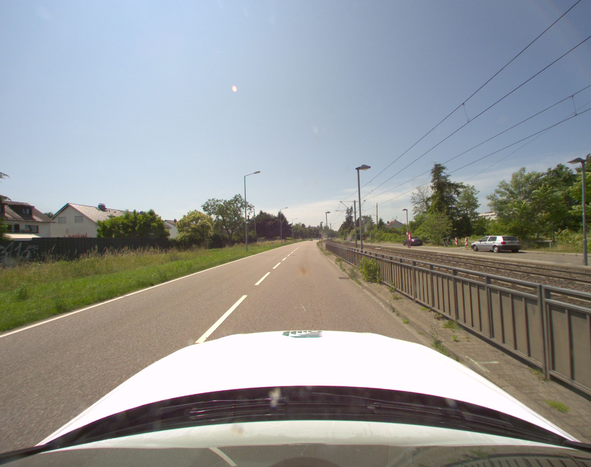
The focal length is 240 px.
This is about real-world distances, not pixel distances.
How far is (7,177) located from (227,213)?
96.6 feet

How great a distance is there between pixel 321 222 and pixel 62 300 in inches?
1682

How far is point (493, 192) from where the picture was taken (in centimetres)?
2250

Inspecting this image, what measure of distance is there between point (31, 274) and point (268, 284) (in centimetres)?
855

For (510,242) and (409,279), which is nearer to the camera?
(409,279)

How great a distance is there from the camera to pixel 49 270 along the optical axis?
955 centimetres

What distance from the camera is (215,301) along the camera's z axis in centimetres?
592

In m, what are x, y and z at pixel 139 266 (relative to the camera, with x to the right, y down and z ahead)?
(-8.58, 1.82, 13.35)

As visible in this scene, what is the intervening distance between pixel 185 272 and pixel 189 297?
203 inches

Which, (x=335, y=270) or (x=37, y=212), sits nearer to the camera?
(x=335, y=270)

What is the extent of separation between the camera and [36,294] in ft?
21.8

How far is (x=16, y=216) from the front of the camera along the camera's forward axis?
133ft

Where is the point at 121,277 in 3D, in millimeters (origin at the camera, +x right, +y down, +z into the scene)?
(-6751, 1694, 9429)

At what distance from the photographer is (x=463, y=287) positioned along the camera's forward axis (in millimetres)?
3616

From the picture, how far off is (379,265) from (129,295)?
7510 millimetres

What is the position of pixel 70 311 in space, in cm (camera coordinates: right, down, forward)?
(-505, 174, 546)

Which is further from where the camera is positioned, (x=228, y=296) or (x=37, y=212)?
(x=37, y=212)

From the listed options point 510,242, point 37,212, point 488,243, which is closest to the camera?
point 510,242

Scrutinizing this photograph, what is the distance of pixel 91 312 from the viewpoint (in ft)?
17.4

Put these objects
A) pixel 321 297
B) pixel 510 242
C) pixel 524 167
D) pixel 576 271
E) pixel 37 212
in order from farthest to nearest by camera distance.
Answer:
pixel 37 212 → pixel 524 167 → pixel 510 242 → pixel 576 271 → pixel 321 297

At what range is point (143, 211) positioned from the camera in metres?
36.8

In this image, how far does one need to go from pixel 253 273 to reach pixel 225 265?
4317 millimetres

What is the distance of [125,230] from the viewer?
3569 cm
